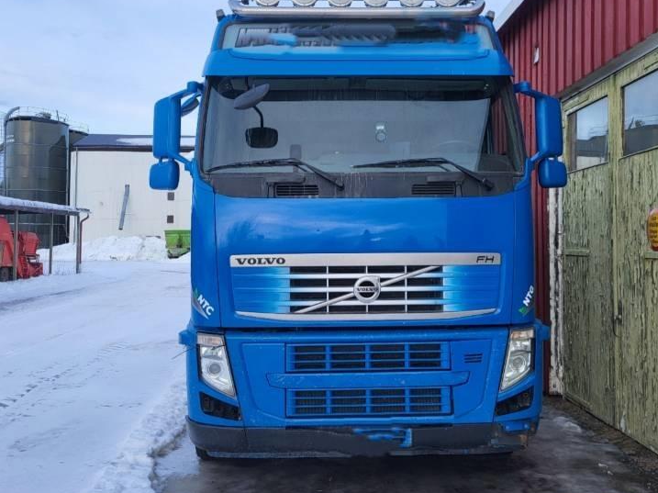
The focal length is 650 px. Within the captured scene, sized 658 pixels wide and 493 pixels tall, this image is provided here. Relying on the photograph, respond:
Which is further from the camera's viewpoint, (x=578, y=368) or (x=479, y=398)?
(x=578, y=368)

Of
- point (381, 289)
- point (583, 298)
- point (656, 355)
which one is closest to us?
point (381, 289)

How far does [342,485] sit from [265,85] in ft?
8.75

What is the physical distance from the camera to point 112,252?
38.7 meters

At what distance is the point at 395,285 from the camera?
381 centimetres

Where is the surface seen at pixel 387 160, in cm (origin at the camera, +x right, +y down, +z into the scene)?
(36, -53, 397)

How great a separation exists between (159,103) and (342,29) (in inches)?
53.2

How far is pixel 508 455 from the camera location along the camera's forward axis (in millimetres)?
4865

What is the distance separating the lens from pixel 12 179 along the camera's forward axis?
42470 mm

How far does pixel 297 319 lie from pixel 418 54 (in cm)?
188

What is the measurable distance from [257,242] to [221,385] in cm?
88

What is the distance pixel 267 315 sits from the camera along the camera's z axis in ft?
12.5

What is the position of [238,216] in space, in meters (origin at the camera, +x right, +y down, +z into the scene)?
(-0.54, -0.18, 3.84)

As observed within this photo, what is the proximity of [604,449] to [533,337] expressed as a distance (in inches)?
69.1

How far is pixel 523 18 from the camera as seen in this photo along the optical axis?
7382 millimetres

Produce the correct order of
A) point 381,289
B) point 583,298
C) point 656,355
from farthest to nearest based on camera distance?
1. point 583,298
2. point 656,355
3. point 381,289

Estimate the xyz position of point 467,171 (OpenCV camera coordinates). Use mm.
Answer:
(837, -455, 3902)

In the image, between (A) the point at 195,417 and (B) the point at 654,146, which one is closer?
(A) the point at 195,417

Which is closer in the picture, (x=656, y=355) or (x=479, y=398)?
(x=479, y=398)

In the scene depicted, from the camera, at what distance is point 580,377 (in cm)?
628

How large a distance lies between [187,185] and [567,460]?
4402 cm

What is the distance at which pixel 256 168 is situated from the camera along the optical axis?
3950 millimetres

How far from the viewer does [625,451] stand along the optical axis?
5046 mm
